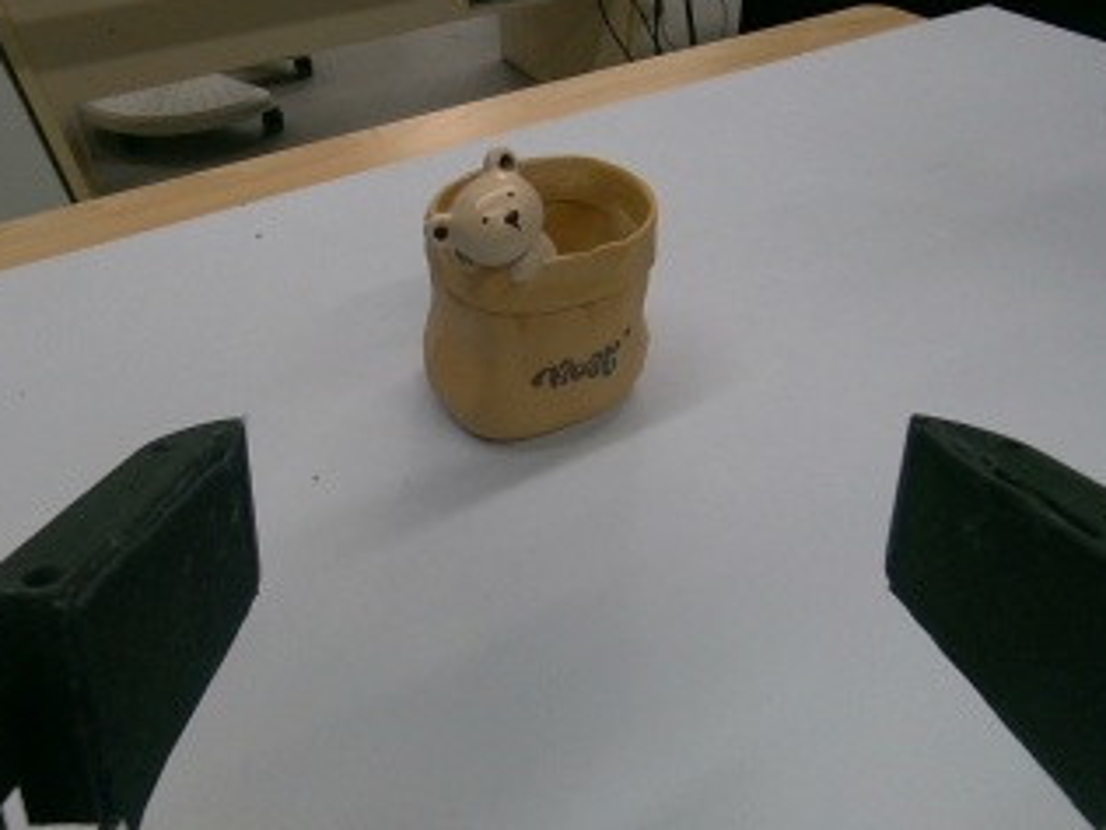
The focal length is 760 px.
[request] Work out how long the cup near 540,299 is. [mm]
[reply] 102 millimetres
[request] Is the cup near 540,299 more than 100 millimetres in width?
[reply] No
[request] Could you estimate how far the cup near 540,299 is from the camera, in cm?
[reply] 23.8 centimetres
